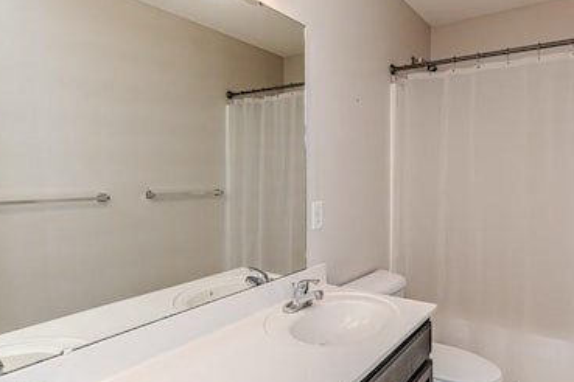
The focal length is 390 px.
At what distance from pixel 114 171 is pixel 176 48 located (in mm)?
435

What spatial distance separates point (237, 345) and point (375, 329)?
19.4 inches

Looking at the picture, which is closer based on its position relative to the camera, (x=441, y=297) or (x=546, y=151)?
(x=546, y=151)

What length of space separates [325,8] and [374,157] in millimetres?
819

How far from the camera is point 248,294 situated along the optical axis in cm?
141

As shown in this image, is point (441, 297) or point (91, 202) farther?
point (441, 297)

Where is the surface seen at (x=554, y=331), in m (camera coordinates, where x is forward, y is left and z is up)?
(1.90, -1.39, -0.73)

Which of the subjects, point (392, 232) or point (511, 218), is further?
point (392, 232)

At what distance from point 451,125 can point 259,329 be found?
1.58 meters

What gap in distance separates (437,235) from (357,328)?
0.98 meters

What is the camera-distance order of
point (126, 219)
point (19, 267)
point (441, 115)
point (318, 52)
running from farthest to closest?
point (441, 115)
point (318, 52)
point (126, 219)
point (19, 267)

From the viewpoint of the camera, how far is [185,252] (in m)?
1.30

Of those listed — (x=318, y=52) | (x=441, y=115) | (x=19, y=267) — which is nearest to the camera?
(x=19, y=267)

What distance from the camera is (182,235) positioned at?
1.29 metres

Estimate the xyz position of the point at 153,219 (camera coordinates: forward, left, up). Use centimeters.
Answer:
(121, 39, -8)

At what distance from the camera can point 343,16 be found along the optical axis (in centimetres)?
185

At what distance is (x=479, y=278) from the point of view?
6.89ft

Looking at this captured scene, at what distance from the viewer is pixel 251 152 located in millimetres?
1501

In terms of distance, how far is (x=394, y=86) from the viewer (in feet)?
7.52

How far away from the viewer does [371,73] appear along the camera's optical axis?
209 centimetres

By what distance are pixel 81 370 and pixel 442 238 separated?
1854 millimetres

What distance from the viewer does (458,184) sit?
214cm

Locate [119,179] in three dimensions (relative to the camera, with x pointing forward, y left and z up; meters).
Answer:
(1.13, 0.45, 0.03)
